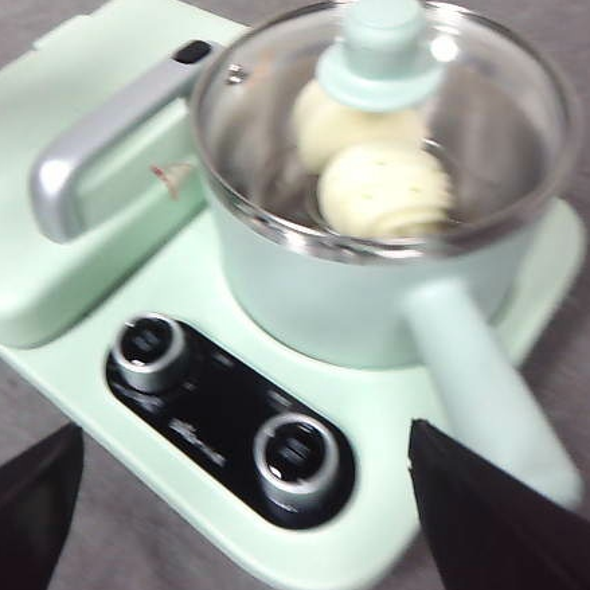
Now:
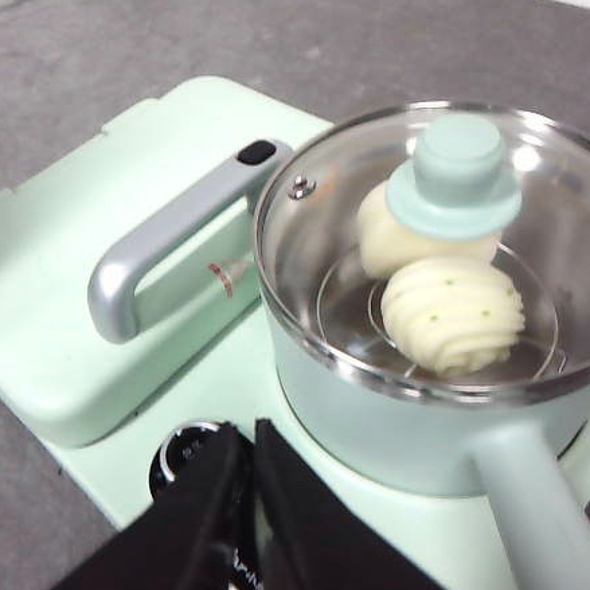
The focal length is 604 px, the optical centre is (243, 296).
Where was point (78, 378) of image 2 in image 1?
[26, 277]
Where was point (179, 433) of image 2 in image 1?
[132, 325]
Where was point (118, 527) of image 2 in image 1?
[78, 420]
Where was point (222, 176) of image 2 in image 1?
[160, 74]
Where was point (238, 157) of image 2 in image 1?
[174, 58]
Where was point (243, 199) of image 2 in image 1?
[183, 101]
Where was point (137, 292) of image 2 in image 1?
[81, 193]
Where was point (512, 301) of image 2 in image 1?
[438, 180]
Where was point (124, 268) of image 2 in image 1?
[66, 164]
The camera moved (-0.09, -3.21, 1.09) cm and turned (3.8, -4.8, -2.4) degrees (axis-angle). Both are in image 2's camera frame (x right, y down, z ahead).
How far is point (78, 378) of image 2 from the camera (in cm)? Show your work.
Same point in image 1: (26, 277)
Lens distortion: small
Corrected for the turn = (26, 277) rotated by (-3.8, 4.8, 2.4) degrees = (82, 309)
Parallax in y = 309 - 378 = -69 px
Pixels from centre = 309 - 296 = 13 px
Depth = (focal length * move down - pixels from centre * move ahead) / parallax = (604 * (-3.21) - 13 * 1.09) / (-69) = (-1938.84 - 14.17) / (-69) = -1953.01 / (-69) = 28.3 cm
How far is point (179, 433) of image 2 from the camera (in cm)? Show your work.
Same point in image 1: (132, 325)
Lens distortion: small
Corrected for the turn = (132, 325) rotated by (-3.8, 4.8, 2.4) degrees = (181, 361)
Parallax in y = 361 - 433 = -72 px
Pixels from centre = 361 - 296 = 65 px
Depth = (focal length * move down - pixels from centre * move ahead) / parallax = (604 * (-3.21) - 65 * 1.09) / (-72) = (-1938.84 - 70.85) / (-72) = -2009.69 / (-72) = 27.9 cm
